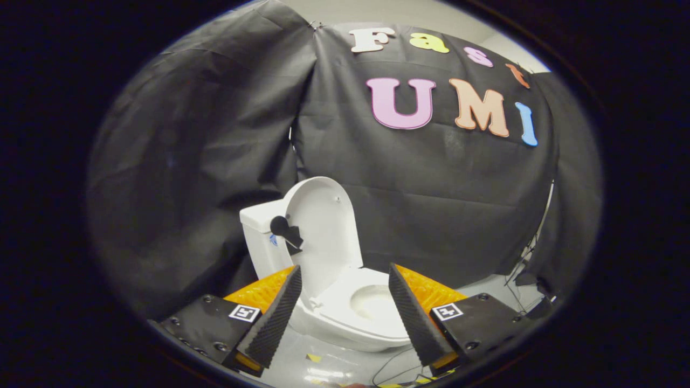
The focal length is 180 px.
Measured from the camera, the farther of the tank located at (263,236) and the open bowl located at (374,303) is the open bowl.
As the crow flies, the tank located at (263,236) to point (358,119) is 26 inches.
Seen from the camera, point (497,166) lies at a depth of 23 inches.
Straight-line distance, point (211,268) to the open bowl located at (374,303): 22 inches.
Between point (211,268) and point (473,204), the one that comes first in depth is point (211,268).
